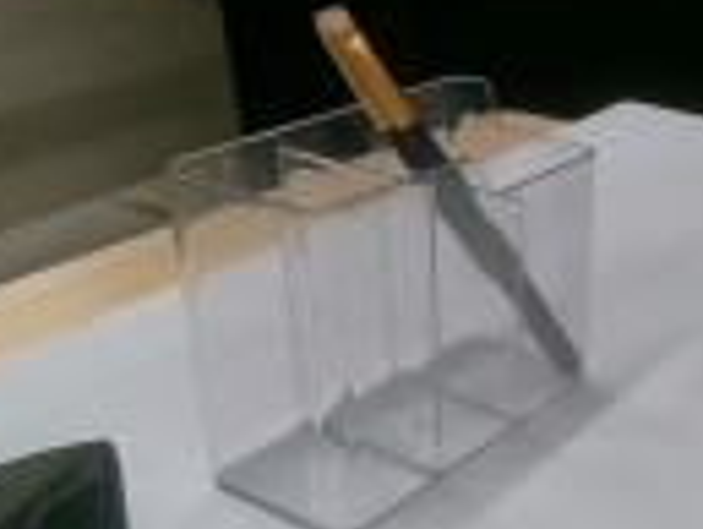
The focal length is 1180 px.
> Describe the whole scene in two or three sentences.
A clear plastic container with several compartments stands on a white surface, with a slim grey item with a golden upper end leaning inside it. A light wooden surface shows behind the white area, and the background is partly very dark. A dark shape pokes in at the bottom left corner.
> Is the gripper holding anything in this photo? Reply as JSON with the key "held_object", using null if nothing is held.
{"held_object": null}
> If I drew a straight line from the holder at pixel <378, 308> to the pen at pixel <449, 220>, how long would it be?
33 mm
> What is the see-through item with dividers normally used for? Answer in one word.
Storage
